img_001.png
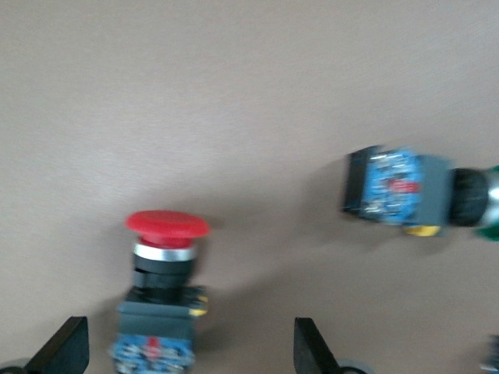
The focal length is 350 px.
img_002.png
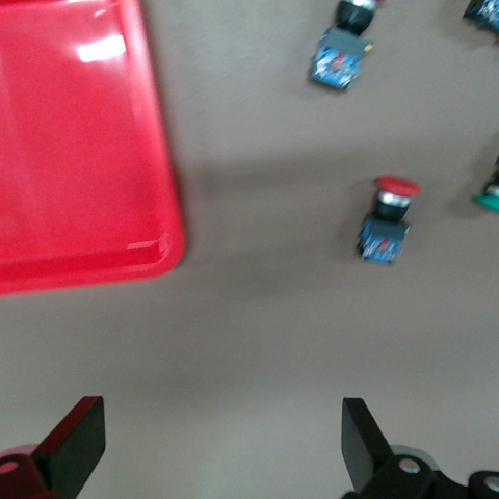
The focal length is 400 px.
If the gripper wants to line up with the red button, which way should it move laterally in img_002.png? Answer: Right
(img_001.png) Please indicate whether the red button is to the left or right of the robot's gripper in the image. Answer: Left
